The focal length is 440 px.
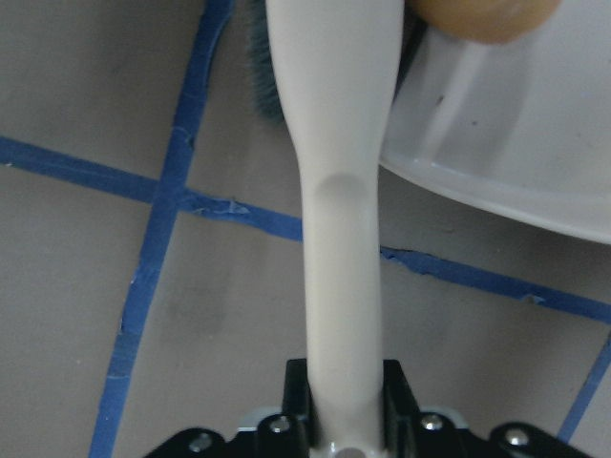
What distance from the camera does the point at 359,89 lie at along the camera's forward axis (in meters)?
0.12

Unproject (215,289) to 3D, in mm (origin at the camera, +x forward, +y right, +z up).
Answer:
(191, -40, -25)

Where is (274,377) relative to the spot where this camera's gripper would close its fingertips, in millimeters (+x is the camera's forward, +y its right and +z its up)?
(47, -28, -11)

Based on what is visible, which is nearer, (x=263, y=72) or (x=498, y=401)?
(x=263, y=72)

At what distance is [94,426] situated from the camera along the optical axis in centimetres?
19.9

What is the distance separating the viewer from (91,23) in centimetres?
15.8

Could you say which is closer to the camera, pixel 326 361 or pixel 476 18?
pixel 326 361

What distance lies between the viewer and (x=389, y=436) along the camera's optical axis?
13.3cm

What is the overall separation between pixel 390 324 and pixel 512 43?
13.2cm

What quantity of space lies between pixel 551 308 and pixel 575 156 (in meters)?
0.07

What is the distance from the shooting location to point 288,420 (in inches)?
4.49

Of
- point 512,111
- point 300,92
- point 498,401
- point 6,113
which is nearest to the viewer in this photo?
point 300,92

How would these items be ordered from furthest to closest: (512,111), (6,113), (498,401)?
1. (498,401)
2. (512,111)
3. (6,113)

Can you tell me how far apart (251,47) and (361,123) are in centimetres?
7.3

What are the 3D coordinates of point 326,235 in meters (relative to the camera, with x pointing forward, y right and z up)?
(0.125, 0.005, -0.001)

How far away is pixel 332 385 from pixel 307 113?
0.253 ft

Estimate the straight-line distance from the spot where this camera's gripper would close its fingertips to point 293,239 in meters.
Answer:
0.07

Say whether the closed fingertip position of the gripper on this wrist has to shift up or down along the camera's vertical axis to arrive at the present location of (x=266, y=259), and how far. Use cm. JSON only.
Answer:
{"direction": "up", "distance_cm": 4.5}

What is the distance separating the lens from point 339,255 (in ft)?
0.41

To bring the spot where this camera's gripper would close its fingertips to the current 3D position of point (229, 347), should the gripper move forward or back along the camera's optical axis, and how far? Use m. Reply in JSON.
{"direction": "forward", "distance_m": 0.039}

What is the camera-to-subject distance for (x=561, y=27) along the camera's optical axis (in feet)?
0.60

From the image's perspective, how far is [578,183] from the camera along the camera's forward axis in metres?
0.20

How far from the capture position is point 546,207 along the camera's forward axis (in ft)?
0.66

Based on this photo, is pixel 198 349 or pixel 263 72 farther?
pixel 198 349

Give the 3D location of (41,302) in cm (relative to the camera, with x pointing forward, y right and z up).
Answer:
(18.1, -10.9, -3.0)

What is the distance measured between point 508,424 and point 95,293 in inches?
6.21
